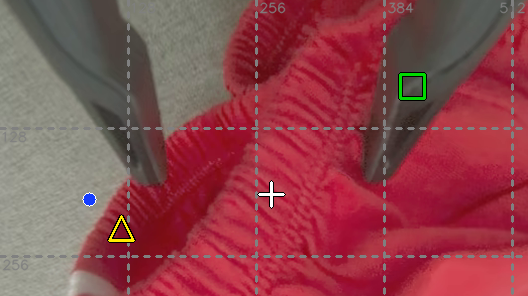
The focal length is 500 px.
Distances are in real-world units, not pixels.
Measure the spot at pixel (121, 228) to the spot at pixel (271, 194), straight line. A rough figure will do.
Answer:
5 cm
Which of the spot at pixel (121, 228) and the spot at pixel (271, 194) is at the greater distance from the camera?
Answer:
the spot at pixel (121, 228)
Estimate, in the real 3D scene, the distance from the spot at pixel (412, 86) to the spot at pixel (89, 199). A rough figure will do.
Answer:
15 cm
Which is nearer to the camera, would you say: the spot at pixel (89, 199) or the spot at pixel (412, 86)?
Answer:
the spot at pixel (412, 86)
